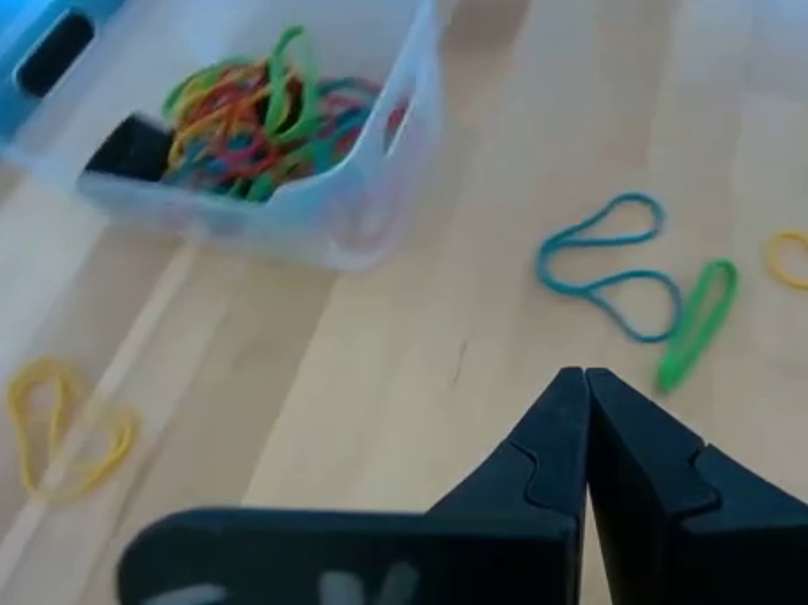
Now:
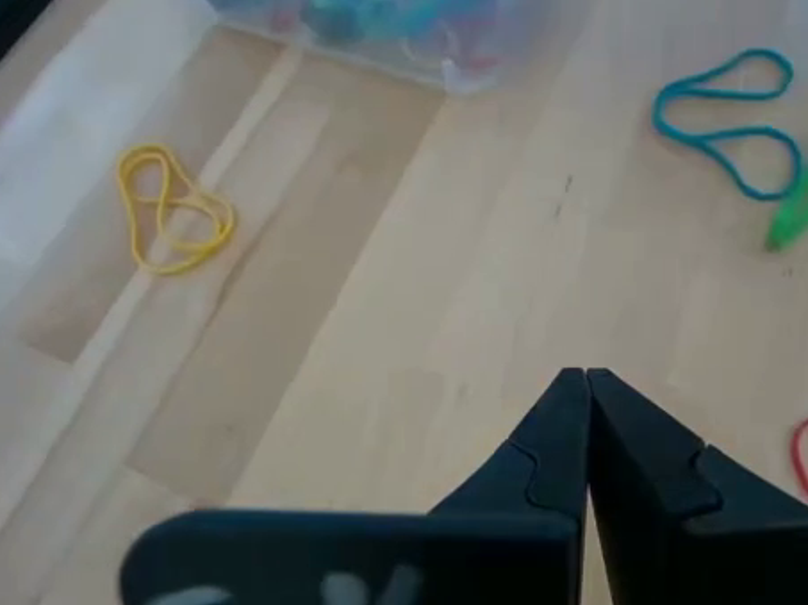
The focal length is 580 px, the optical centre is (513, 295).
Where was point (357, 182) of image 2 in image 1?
[256, 375]
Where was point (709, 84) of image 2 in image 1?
[586, 234]
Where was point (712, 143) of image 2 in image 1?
[596, 292]
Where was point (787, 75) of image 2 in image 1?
[658, 217]
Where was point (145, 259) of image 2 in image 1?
[37, 486]
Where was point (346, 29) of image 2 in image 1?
[233, 228]
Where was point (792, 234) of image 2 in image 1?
[681, 374]
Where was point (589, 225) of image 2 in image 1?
[487, 391]
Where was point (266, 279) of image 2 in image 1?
[167, 491]
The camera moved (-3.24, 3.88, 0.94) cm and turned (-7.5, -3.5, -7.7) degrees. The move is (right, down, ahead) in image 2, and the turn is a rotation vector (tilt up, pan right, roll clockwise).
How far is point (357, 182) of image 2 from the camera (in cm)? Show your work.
In image 1: (256, 375)
Lens distortion: small
Without the rotation = (256, 375) rotated by (7.5, 3.5, 7.7) degrees = (295, 266)
Disparity in y = 266 - 182 = 84 px
Pixels from centre = 266 - 295 = -29 px
Depth = (focal length * move down - pixels from centre * move ahead) / disparity = (580 * 3.88 - (-29) * 0.94) / 84 = (2250.4 - (-27.26)) / 84 = 2277.66 / 84 = 27.1 cm
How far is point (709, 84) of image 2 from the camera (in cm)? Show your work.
In image 1: (586, 234)
Lens distortion: small
Without the rotation = (586, 234) rotated by (7.5, 3.5, 7.7) degrees = (637, 168)
Disparity in y = 168 - 84 = 84 px
Pixels from centre = 168 - 295 = -127 px
Depth = (focal length * move down - pixels from centre * move ahead) / disparity = (580 * 3.88 - (-127) * 0.94) / 84 = (2250.4 - (-119.38)) / 84 = 2369.78 / 84 = 28.2 cm
